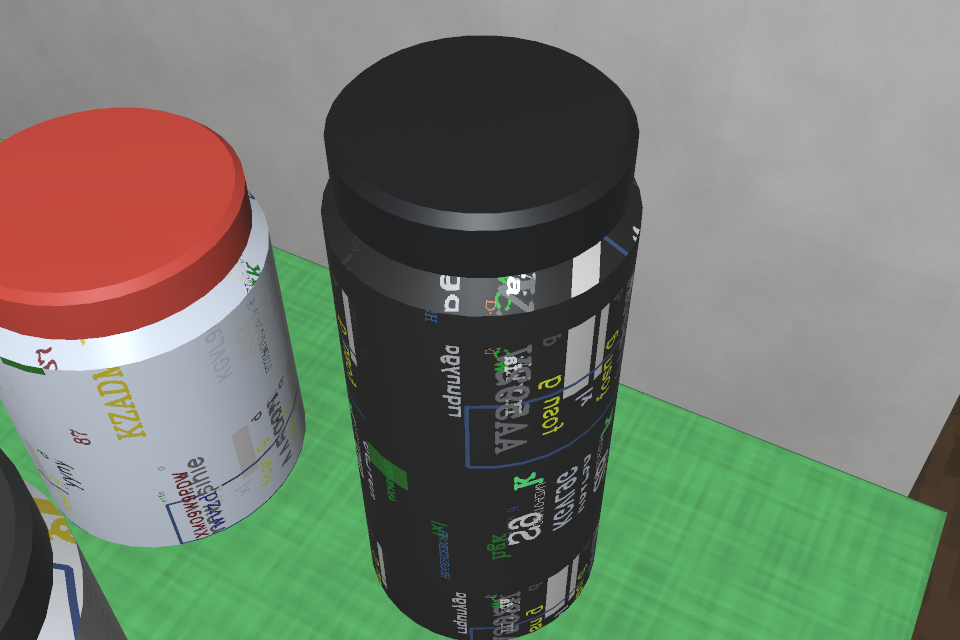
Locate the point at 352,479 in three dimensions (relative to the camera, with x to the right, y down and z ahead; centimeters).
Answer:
(-3.8, 4.8, 32.2)

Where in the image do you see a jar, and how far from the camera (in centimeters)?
(482, 319), 19.0 centimeters

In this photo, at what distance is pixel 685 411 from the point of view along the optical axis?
0.339 m

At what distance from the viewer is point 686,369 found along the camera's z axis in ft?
2.008

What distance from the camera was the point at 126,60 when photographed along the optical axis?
0.676 meters

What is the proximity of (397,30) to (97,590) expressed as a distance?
40.7cm

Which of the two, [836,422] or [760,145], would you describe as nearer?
[760,145]

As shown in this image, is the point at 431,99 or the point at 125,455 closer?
the point at 431,99

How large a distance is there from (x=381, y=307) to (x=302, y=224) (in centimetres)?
51.7

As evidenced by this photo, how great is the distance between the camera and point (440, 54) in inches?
8.26

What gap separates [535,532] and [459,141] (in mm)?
98

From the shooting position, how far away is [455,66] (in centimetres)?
20.7

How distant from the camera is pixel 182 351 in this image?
251mm

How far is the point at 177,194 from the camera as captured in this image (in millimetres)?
255

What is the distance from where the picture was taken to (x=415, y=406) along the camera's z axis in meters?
0.213

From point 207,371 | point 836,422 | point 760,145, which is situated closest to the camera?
point 207,371

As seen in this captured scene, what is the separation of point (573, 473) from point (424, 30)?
1.169ft

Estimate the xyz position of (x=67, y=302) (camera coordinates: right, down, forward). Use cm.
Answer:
(-8.9, -0.4, 23.3)
